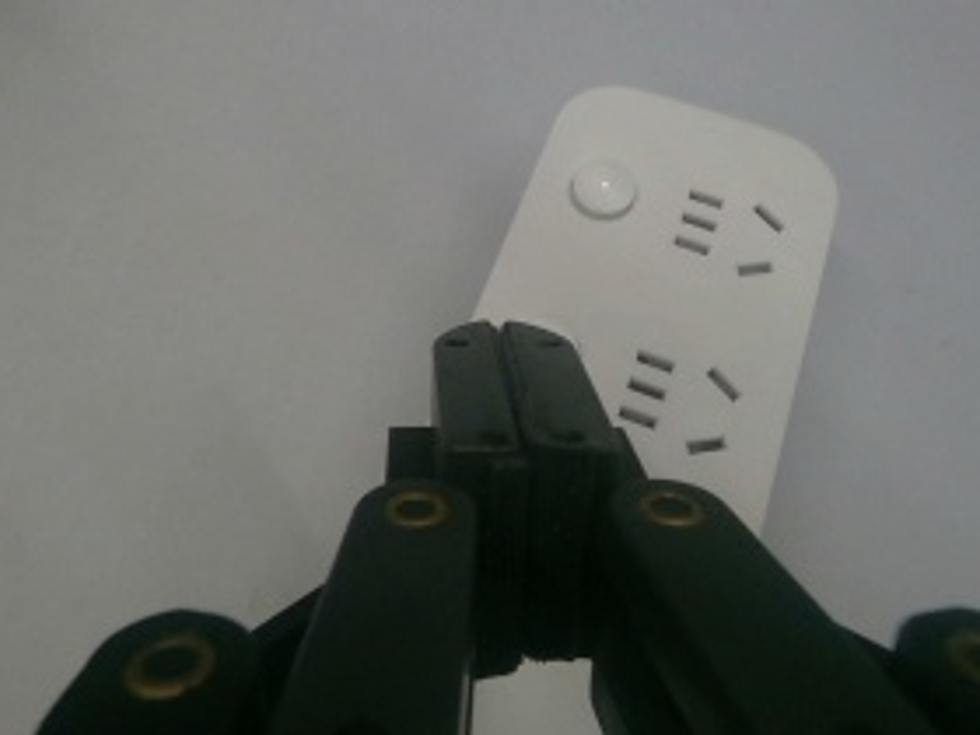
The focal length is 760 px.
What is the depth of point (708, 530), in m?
0.068
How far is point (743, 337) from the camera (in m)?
0.155
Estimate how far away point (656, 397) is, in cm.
15.1
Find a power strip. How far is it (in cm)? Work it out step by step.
Pixel: (666, 243)
Edge pixels: (503, 250), (804, 342)
Size in pixels = sqrt((804 - 503)^2 + (342 - 250)^2) = 315 px
Real size ≈ 6.4 cm
Distance = focal length * real size / size in pixels = 760 * 6.4 / 315 = 15.4 cm
